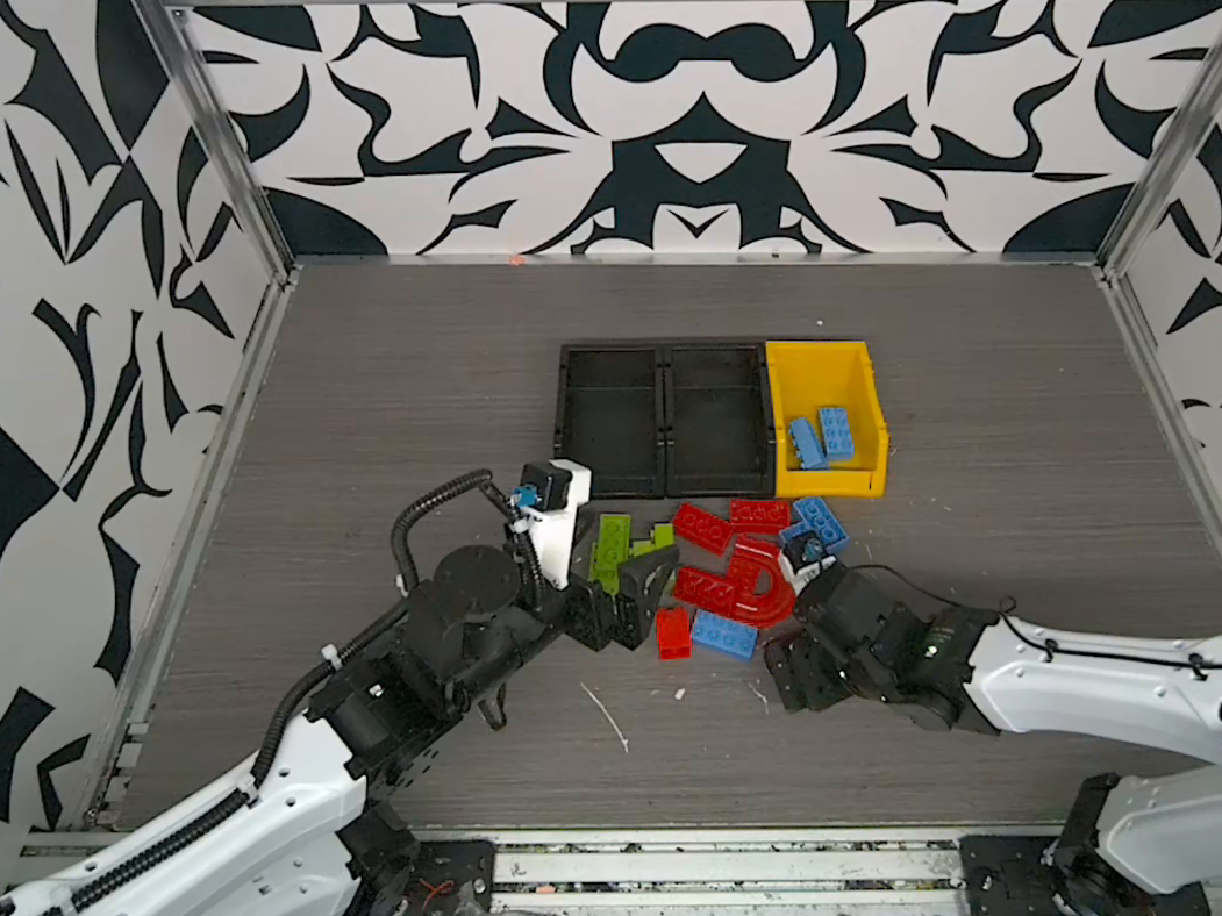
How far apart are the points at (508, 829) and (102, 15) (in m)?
0.88
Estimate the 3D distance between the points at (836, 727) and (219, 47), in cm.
101.0
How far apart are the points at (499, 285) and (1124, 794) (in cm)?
91.8
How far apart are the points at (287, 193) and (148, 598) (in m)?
0.55
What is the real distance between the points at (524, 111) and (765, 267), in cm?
39.5
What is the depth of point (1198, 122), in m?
1.08
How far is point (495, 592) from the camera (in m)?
0.57
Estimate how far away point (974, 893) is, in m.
0.75
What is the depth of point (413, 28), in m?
1.02
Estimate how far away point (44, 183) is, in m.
0.81
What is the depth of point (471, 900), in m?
0.74
